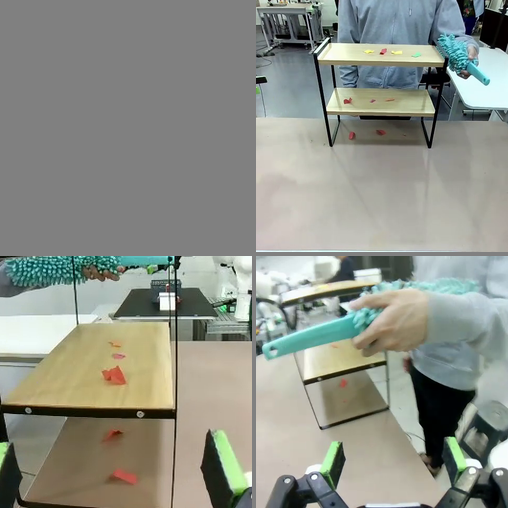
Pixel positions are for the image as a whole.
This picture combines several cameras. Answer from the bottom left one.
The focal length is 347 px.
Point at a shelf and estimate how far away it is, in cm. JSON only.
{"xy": [83, 384], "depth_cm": 43.4}
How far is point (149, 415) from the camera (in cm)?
35.9
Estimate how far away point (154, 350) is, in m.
0.544
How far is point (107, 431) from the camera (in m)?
0.622
